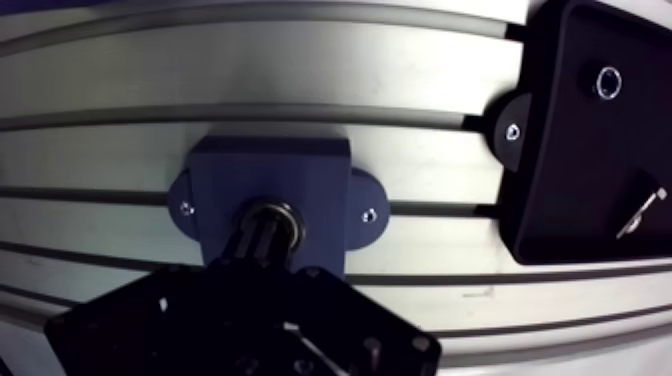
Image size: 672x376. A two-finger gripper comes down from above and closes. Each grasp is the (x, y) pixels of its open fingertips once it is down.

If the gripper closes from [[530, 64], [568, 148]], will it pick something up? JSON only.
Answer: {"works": false, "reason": "misses"}

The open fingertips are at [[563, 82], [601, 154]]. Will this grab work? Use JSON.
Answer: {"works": false, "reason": "misses"}

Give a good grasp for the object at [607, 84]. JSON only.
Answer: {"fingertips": [[585, 116], [603, 41]]}

